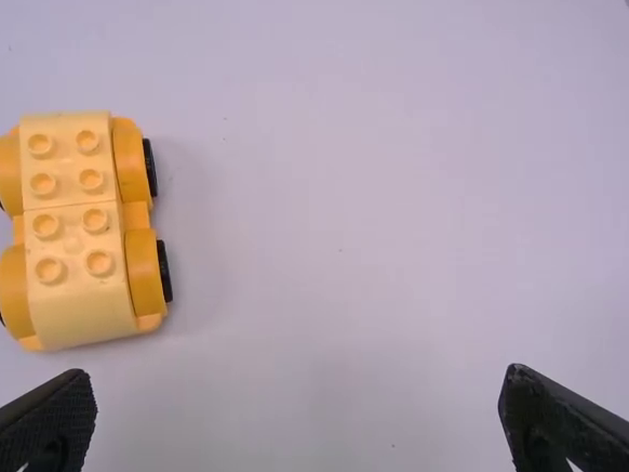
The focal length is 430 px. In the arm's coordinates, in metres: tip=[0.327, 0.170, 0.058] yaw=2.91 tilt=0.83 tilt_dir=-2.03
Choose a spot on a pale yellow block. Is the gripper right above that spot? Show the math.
Pale yellow block: at (79, 296)
Going straight down, the gripper lands at: (244, 390)
Gap right in the picture ≈ -0.063 m
Gap up in the picture ≈ 0.031 m
Picture right, in the arm's axes = (cos(yaw), sin(yaw)) = (cos(2.91), sin(2.91)) = (-0.973, 0.230)
Picture up, in the arm's axes = (-sin(yaw), cos(yaw)) = (-0.230, -0.973)
Move = gap right · picture right + gap up · picture up = -0.063 · (-0.973, 0.230) + 0.031 · (-0.230, -0.973) = (0.054, -0.045) m
New position = tip + move = (0.327, 0.170) + (0.054, -0.045) = (0.381, 0.125) m
Distance to move = √(0.054² + (-0.045)²) = 0.070 m
Lined up (within 0.02 m)? 0.070 ≥ 0.02, so no
